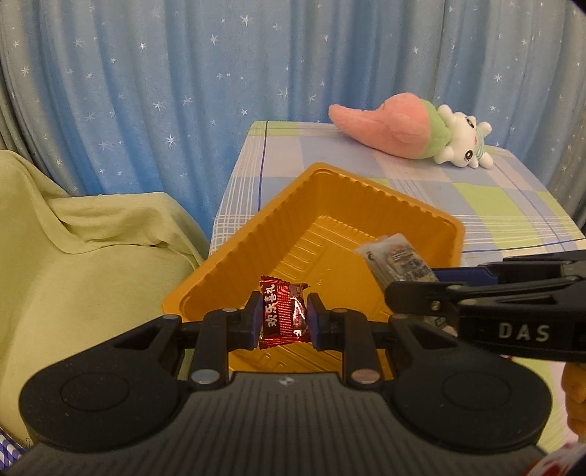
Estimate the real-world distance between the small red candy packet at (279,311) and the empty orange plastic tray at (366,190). approx 0.239 metres
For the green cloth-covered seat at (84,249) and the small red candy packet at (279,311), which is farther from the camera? Looks like the green cloth-covered seat.
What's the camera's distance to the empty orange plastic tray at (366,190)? It's 0.333 metres away.
